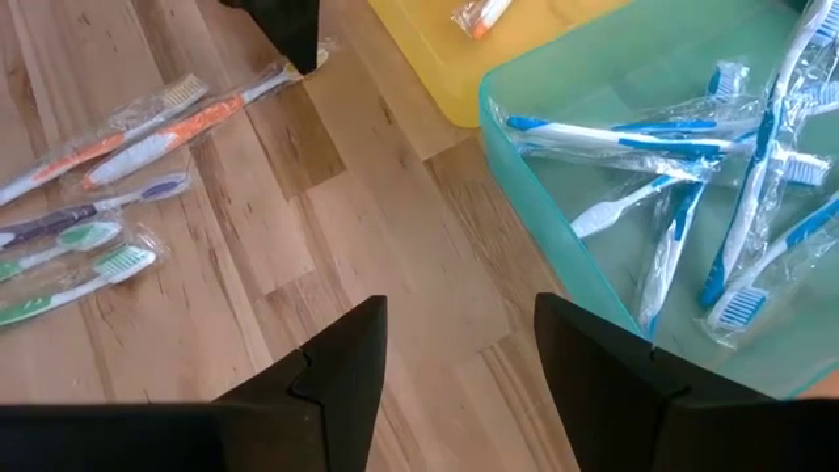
If the photo were flipped vertically, which side would the green toothbrush at <118, 266> be on, right or left?
[A] right [B] left
B
If you faced the camera, which of your ears, left or right, would be nearer to the teal tray at <627, 66>?
[A] right [B] left
B
